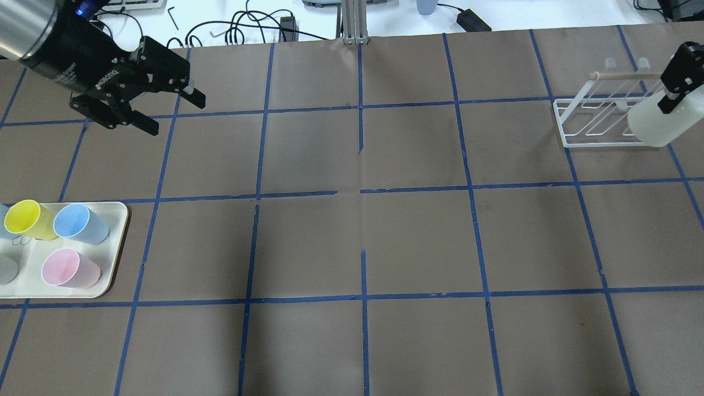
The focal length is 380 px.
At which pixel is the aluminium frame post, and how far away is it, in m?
(355, 12), 0.971 m
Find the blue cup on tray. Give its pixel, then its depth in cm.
(78, 221), 84.9 cm
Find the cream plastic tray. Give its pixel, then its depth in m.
(29, 254), 0.864 m
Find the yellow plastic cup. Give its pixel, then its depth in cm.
(26, 217), 85.2 cm
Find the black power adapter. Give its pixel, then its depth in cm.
(467, 18), 116.3 cm
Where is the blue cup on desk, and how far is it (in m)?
(424, 7), 1.179 m
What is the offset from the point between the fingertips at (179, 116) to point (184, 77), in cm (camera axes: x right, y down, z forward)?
3.9, -3.0, -7.4
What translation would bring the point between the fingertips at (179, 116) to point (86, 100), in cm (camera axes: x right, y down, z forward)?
-9.0, -0.7, -5.4
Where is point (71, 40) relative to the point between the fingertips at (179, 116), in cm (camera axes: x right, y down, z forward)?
-4.2, -4.5, -14.4
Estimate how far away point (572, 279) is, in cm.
77.7
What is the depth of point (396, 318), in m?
0.767
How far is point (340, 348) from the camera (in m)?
0.746
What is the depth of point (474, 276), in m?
0.794
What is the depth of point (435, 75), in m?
1.004
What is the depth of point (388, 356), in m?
0.737
